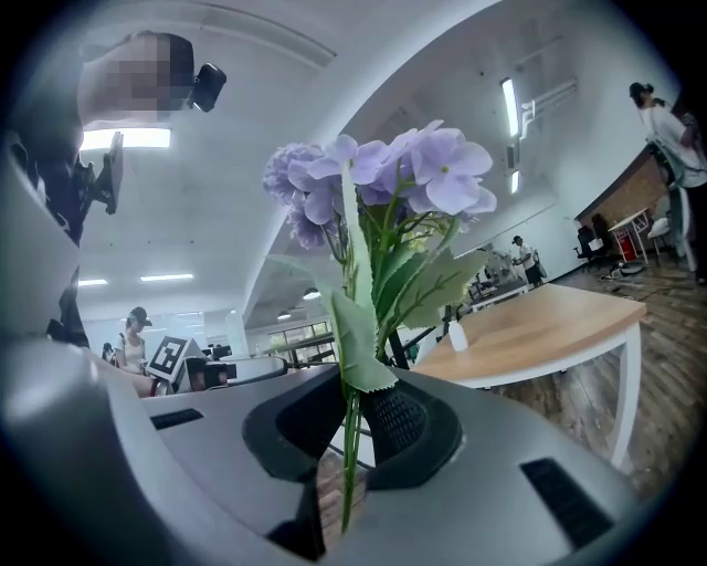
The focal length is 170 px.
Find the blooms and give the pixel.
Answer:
(380,178)

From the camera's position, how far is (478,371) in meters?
0.40

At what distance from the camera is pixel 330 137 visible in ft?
3.20

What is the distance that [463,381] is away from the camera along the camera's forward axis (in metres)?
0.42
